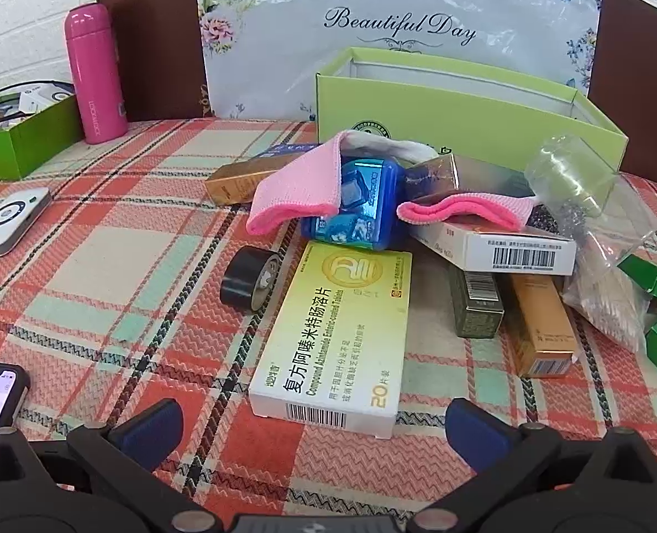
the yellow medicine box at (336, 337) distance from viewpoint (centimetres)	20
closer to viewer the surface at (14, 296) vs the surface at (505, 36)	surface at (14, 296)
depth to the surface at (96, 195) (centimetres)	34
